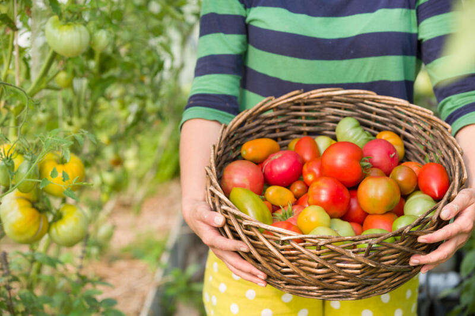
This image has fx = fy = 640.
Which has the lower depth value, the wicker basket or the ripe red tomato at (343, 163)? Format: JSON
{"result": "wicker basket"}
Distance between the red tomato at (329, 195) and the wicker basket at (334, 259) please
[inches] Format: JSON
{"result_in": 5.9}
What distance separates the red tomato at (329, 195) from the camera in inches? Format: JSON
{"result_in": 40.0}
how far apart the tomato at (61, 168) and the green tomato at (66, 37)
[inches] Format: JSON
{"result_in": 8.6}
How far does the camera sit from the tomato at (61, 168) in inches? Format: JSON
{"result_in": 42.0}
Please report the distance between the lens and the pile of tomatoes. [inches] Format: JSON
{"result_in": 40.7}
